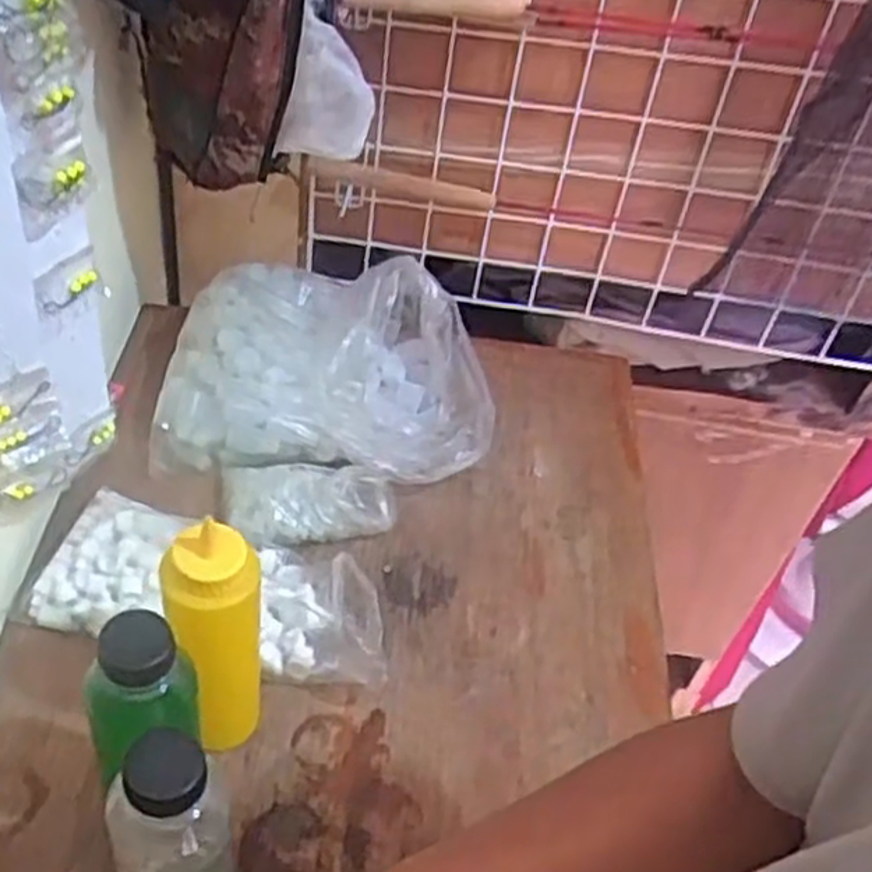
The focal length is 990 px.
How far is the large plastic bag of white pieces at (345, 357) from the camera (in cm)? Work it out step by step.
Edges: (155, 410), (494, 408)
True size ≈ 30.3 cm
Size in pixels = √((494 - 155)² + (410 - 408)²) = 339 px
Depth = focal length · true size / size in pixels = 990 · 30.3 / 339 = 88.5 cm
